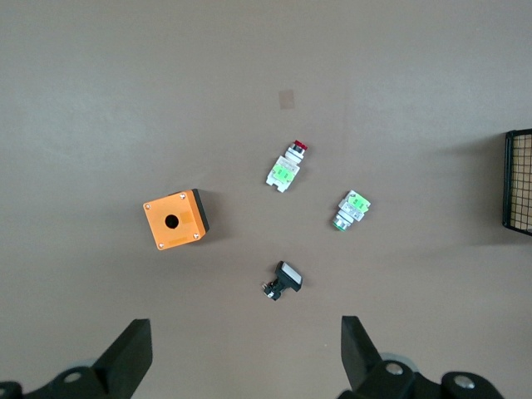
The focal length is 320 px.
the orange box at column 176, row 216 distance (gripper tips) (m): 0.350
